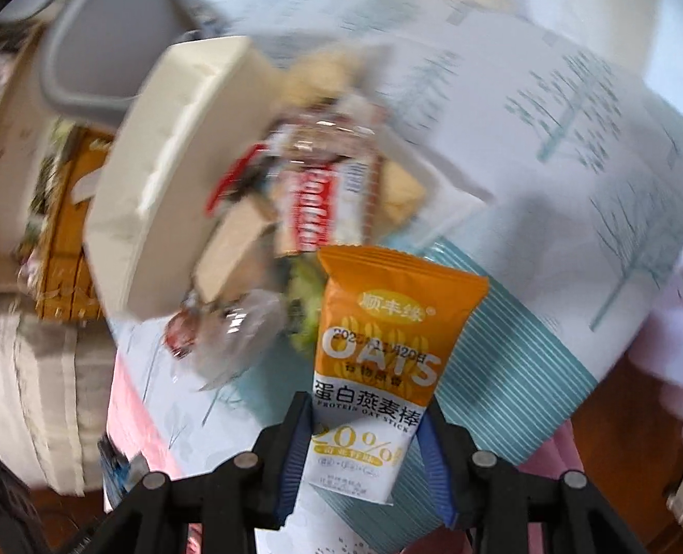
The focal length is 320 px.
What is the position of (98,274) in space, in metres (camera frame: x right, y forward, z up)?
(-0.309, 0.315, 0.015)

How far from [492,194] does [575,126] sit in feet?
0.291

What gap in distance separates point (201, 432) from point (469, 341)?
31.6cm

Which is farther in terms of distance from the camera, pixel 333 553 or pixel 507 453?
pixel 333 553

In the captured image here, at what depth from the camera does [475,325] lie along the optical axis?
0.610 feet

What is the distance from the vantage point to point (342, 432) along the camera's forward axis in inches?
4.07

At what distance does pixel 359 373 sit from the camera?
0.324 ft

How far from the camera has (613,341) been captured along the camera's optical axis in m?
0.139

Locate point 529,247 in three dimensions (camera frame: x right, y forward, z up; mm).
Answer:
(117, 174, 22)

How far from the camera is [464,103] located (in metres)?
0.202

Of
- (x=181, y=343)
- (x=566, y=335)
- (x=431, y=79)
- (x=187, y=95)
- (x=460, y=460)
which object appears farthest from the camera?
(x=187, y=95)

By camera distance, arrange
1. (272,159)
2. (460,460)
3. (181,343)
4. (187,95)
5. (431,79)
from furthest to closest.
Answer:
(187,95)
(181,343)
(272,159)
(431,79)
(460,460)

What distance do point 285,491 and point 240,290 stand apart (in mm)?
215

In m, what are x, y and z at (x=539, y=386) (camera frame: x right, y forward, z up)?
(0.124, 0.161, -0.066)

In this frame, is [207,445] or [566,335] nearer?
[566,335]

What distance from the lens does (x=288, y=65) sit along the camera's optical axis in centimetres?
30.0

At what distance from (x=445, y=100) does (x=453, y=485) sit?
24.7 cm

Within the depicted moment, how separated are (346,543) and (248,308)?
23.2cm

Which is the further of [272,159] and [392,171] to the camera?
[272,159]

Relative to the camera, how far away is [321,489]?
0.757 feet

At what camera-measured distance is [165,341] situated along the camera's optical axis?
0.994ft

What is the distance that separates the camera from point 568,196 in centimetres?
16.3

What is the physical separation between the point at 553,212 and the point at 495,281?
0.062 metres
